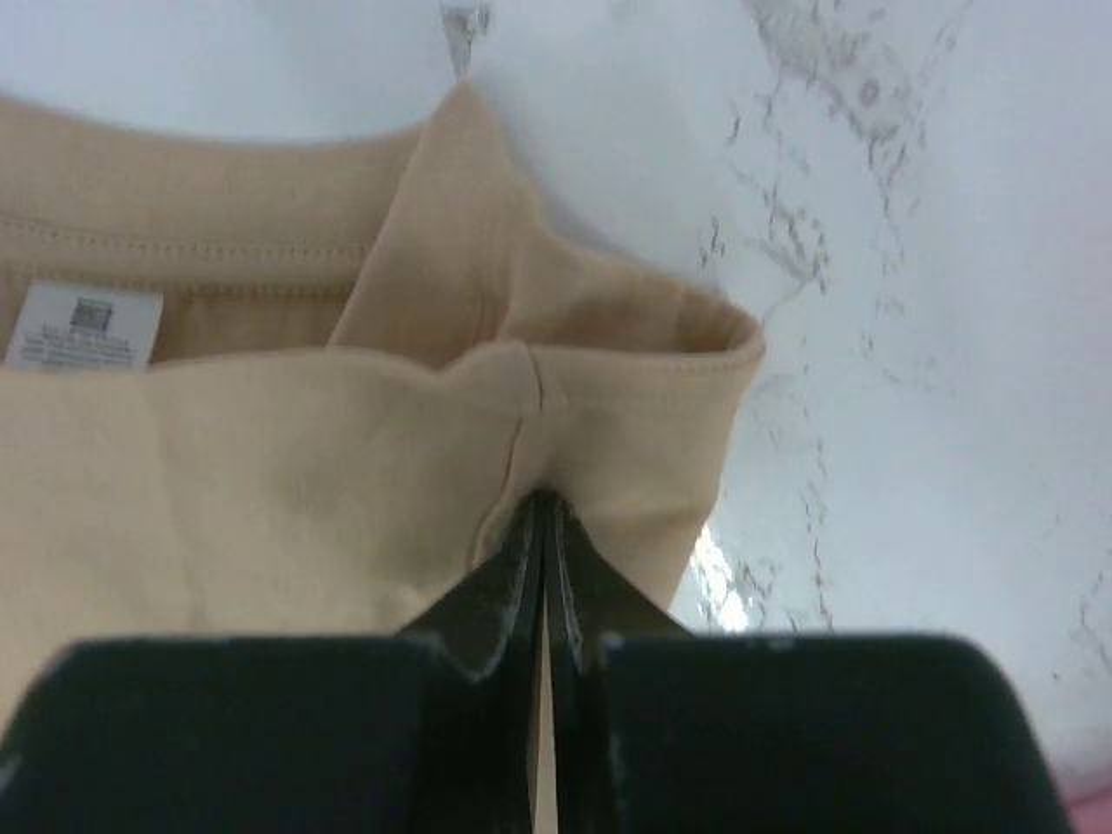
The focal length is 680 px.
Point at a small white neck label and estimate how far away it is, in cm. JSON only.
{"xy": [72, 329], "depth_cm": 13.3}
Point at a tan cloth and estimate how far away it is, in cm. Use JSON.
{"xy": [388, 355], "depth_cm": 13.9}
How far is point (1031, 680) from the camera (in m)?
0.174
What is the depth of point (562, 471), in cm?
13.7
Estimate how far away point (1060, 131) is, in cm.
13.9
